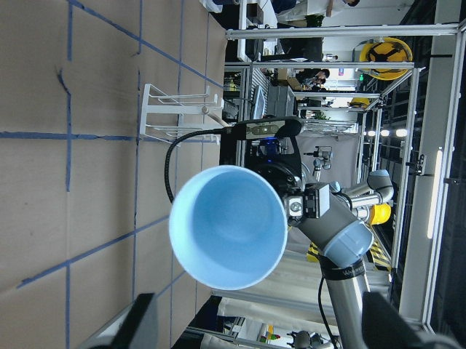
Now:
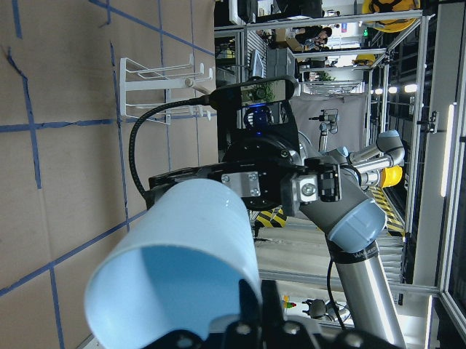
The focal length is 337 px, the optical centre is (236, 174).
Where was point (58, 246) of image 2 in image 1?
[76, 246]
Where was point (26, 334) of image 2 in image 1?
[40, 324]
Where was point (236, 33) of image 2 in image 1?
[242, 69]
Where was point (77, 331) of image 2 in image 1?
[82, 329]
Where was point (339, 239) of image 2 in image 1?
[332, 254]
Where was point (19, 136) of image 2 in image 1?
[58, 143]
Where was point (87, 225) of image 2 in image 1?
[101, 230]
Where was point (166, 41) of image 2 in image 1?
[183, 72]
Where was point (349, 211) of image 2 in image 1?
[342, 230]
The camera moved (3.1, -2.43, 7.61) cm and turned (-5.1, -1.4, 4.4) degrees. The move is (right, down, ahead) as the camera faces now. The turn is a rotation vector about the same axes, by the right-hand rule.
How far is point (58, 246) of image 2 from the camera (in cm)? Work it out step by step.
Match in image 1: (76, 246)
Lens distortion: small
Corrected for the turn = (76, 246) rotated by (5.1, 1.4, -4.4) degrees = (93, 226)
Disparity in x = 93 − 58 = 35 px
Pixels from centre = 93 − 236 = -143 px
Depth = (focal length × move right − pixels from centre × move ahead) ÷ disparity = (337 × 3.1 − (-143) × 7.61) ÷ 35 = (1044.7 − (-1088.23)) ÷ 35 = 2132.93 ÷ 35 = 60.9 cm
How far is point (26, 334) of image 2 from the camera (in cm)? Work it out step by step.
Match in image 1: (40, 324)
Lens distortion: small
Corrected for the turn = (40, 324) rotated by (5.1, 1.4, -4.4) degrees = (68, 301)
Disparity in x = 68 − 26 = 42 px
Pixels from centre = 68 − 236 = -168 px
Depth = (focal length × move right − pixels from centre × move ahead) ÷ disparity = (337 × 3.1 − (-168) × 7.61) ÷ 42 = (1044.7 − (-1278.48)) ÷ 42 = 2323.18 ÷ 42 = 55.3 cm
